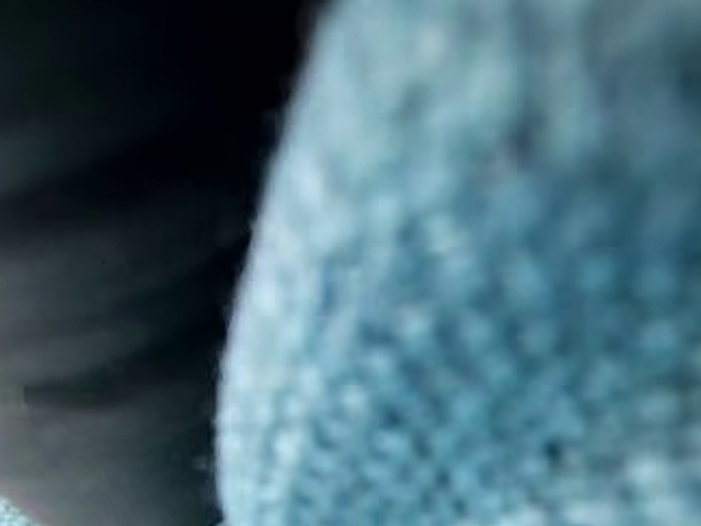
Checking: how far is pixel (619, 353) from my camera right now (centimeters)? 4.3
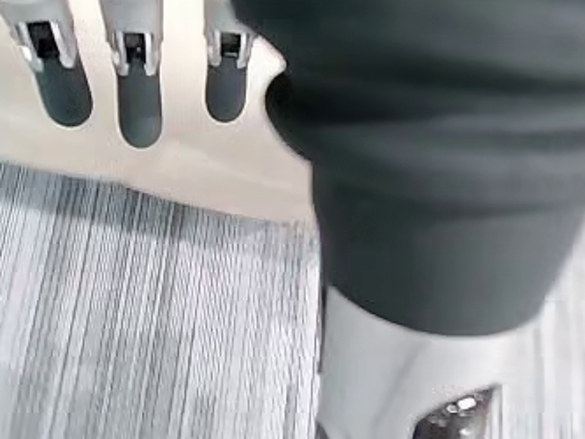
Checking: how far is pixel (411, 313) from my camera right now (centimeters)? 7.9
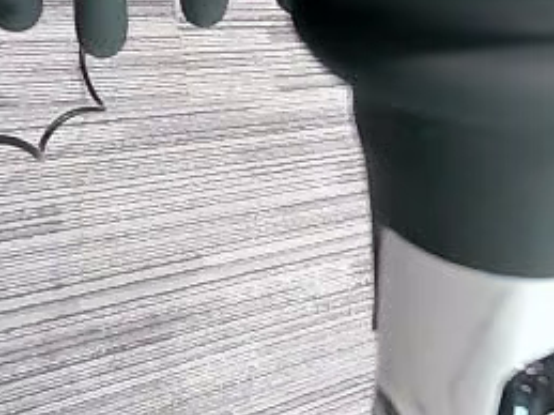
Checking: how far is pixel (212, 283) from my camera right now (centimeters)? 68.3
